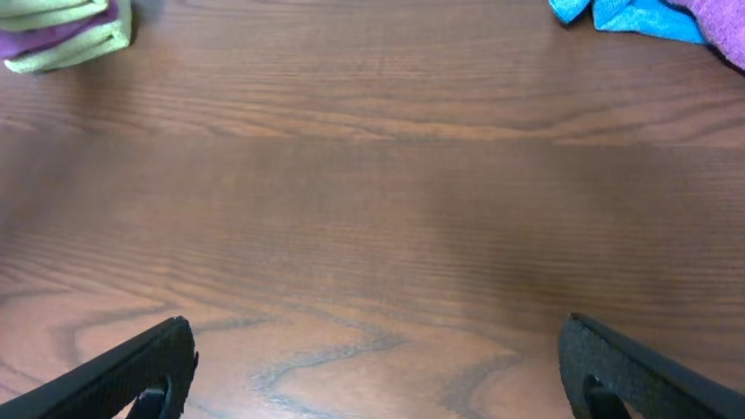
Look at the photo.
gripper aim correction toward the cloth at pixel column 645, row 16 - 10.1 inches right, 3.5 inches up
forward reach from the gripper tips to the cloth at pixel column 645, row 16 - 12.7 inches
